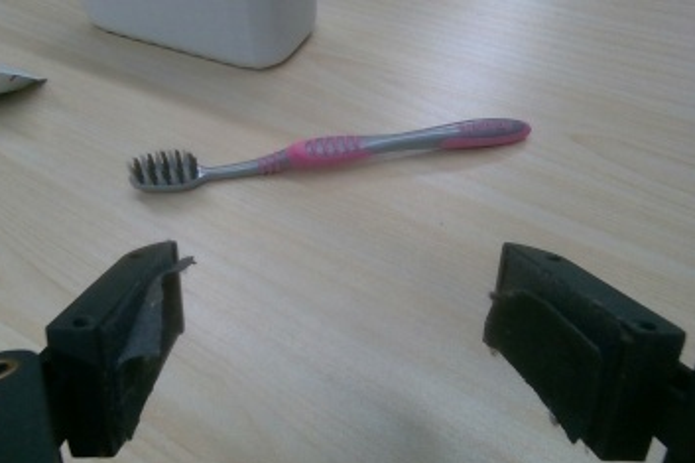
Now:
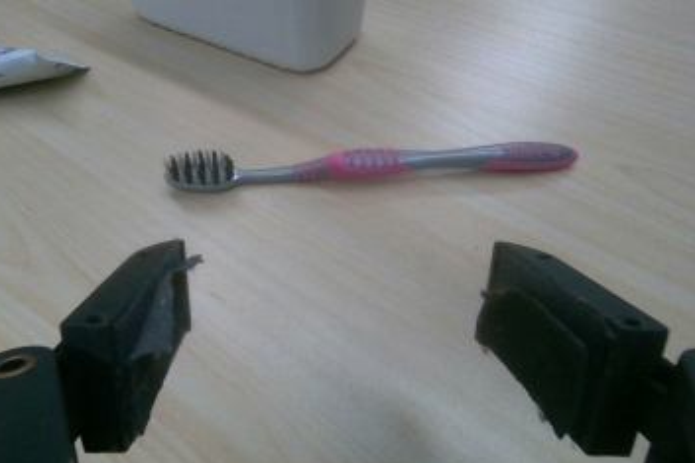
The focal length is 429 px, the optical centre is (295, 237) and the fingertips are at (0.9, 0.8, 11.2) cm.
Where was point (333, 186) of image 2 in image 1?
[298, 175]
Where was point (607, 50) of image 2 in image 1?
[552, 28]
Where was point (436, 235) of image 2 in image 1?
[401, 215]
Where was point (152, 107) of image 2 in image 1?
[113, 113]
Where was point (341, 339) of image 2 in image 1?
[315, 321]
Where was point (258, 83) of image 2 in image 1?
[217, 82]
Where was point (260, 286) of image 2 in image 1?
[233, 278]
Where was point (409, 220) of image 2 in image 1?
[374, 203]
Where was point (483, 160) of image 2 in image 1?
[441, 139]
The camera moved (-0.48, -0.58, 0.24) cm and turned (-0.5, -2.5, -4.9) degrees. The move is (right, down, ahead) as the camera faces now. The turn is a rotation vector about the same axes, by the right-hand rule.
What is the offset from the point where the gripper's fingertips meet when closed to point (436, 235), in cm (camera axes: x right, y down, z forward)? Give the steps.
Same point in image 1: (401, 215)
Lens distortion: small
With the camera's turn undone = (401, 215) rotated by (0.5, 2.5, 4.9) degrees = (423, 221)
Parallax in y = 221 - 235 = -14 px
Pixels from centre = 221 - 237 = -16 px
Depth = (focal length * move down - pixels from centre * move ahead) / parallax = (429 * (-0.58) - (-16) * 0.24) / (-14) = (-248.82 - (-3.84)) / (-14) = -244.98 / (-14) = 17.5 cm
Right of the camera = (x - centre x) * depth / focal length = (436 - 295) * 17.5 / 429 = 5.8 cm
Down from the camera = (y - centre y) * depth / focal length = (235 - 237) * 17.5 / 429 = -0.1 cm
From the fingertips = (right, down, depth) - fingertips = (5.8, -0.1, 17.5) - (0.9, 0.8, 11.2) = (4.9, -0.9, 6.3) cm
If I closed now, would that point be between the fingertips? no
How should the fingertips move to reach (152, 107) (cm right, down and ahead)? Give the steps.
Same point in image 1: (113, 113)
Lens distortion: small
With the camera's turn undone = (113, 113) rotated by (0.5, 2.5, 4.9) degrees = (145, 97)
Parallax in y = 97 - 107 = -10 px
Pixels from centre = 97 - 237 = -140 px
Depth = (focal length * move down - pixels from centre * move ahead) / parallax = (429 * (-0.58) - (-140) * 0.24) / (-10) = (-248.82 - (-33.6)) / (-10) = -215.22 / (-10) = 21.5 cm
Right of the camera = (x - centre x) * depth / focal length = (152 - 295) * 21.5 / 429 = -7.2 cm
Down from the camera = (y - centre y) * depth / focal length = (107 - 237) * 21.5 / 429 = -6.5 cm
From the fingertips = (right, down, depth) - fingertips = (-7.2, -6.5, 21.5) - (0.9, 0.8, 11.2) = (-8.1, -7.3, 10.3) cm
If I closed now, would that point be between the fingertips? no
